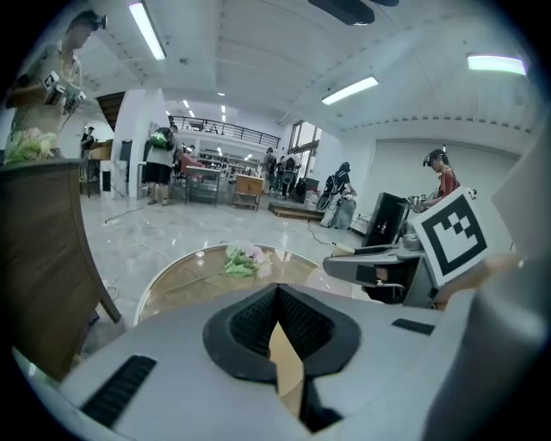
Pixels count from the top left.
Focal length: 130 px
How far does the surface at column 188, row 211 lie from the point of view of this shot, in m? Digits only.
2.02

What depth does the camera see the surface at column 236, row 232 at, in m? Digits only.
1.71

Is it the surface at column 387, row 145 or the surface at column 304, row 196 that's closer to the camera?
surface at column 387, row 145

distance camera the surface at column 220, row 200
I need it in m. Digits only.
2.94

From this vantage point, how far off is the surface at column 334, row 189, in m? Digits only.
2.82

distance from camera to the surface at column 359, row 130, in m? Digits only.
2.85

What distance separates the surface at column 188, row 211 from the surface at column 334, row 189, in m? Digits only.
3.04

